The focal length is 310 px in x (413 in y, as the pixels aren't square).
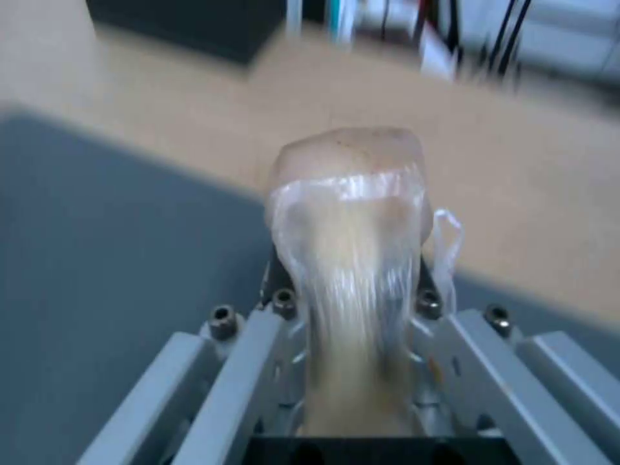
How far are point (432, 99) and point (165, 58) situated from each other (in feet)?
1.060

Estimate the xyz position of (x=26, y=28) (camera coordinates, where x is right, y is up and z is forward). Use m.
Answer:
(-0.363, 0.193, 0.396)

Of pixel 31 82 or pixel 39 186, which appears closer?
pixel 39 186

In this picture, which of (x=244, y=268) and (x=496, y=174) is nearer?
(x=244, y=268)

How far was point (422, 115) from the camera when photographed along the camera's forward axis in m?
0.339

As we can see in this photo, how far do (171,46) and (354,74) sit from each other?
22.9cm

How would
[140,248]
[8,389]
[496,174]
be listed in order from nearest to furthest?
[8,389] → [140,248] → [496,174]

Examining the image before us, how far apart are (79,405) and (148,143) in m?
0.182

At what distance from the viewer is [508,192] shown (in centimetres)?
27.9

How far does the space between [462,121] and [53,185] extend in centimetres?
38.5

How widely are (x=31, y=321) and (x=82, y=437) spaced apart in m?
0.071

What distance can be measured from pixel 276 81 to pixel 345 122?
3.76 inches

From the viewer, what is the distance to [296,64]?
0.383 metres

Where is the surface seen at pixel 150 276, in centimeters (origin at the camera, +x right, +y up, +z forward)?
(-10.6, -2.2, 20.6)

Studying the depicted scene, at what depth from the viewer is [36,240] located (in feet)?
0.708

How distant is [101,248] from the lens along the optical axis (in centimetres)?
21.5

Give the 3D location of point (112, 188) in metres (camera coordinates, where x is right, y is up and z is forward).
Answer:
(-0.159, 0.025, 0.248)

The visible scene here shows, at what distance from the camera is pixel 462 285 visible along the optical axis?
8.58 inches

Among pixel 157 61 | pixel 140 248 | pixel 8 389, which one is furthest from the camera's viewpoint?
pixel 157 61

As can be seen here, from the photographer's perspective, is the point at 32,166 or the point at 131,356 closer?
the point at 131,356

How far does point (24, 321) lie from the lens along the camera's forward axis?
0.183m

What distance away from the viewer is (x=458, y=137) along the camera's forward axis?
0.320 meters

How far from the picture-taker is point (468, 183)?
0.281 m
